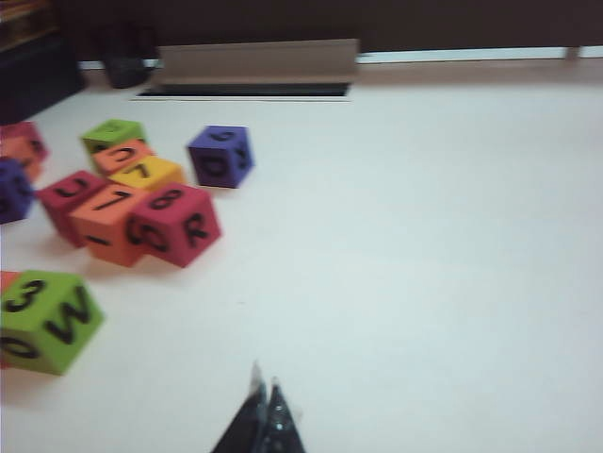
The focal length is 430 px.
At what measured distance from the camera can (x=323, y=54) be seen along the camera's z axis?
27.28 inches

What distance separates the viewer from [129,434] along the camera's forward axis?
0.263 metres

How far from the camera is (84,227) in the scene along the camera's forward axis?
1.235 feet

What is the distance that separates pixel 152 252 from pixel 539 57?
624 millimetres

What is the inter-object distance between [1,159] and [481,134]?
55.2cm

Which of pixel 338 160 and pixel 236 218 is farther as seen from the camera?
pixel 338 160

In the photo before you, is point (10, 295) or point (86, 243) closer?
point (10, 295)

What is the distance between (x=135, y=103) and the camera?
28.07 inches

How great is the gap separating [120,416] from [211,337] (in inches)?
2.94

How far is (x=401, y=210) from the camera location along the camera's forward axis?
404 millimetres

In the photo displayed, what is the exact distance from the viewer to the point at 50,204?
1.292 ft

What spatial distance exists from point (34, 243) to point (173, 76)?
0.464m

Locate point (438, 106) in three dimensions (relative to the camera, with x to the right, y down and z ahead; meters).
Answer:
(0.175, -0.157, 0.570)

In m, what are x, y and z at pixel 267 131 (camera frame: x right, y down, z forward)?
(-0.053, -0.125, 0.573)

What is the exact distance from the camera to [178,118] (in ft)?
2.113

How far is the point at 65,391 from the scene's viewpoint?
0.292 meters

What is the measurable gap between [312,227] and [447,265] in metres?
0.125

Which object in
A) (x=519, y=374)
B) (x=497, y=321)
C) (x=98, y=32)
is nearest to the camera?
(x=519, y=374)

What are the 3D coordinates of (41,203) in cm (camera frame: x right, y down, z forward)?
(-25.2, -2.1, 41.0)

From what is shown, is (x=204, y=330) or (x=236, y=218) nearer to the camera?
(x=204, y=330)

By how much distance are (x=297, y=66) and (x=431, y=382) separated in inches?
22.97

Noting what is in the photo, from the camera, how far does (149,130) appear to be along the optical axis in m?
0.622

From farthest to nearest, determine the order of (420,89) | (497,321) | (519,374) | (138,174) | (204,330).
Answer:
1. (420,89)
2. (138,174)
3. (204,330)
4. (497,321)
5. (519,374)
